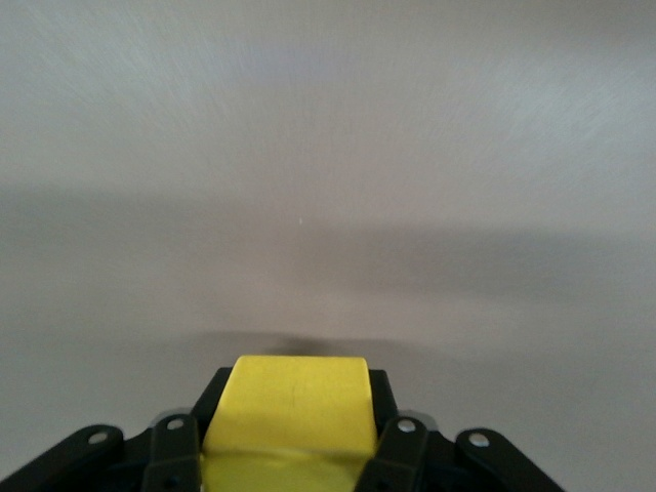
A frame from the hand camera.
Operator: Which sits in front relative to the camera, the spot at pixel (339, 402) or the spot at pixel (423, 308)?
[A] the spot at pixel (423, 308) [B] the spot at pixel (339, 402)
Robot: B
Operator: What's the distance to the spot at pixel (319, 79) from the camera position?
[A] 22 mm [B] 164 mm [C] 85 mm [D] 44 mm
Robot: B
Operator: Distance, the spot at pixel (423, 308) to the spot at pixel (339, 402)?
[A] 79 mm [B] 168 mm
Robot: A
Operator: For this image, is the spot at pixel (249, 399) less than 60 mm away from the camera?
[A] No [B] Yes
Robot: A
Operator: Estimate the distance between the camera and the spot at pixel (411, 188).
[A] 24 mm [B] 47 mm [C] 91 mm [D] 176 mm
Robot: D
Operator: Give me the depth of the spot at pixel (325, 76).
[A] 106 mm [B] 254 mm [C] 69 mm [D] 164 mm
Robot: D
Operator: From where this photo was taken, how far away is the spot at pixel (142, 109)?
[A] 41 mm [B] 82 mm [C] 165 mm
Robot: C
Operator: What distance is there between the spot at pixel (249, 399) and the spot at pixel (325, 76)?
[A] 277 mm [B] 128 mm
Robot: B
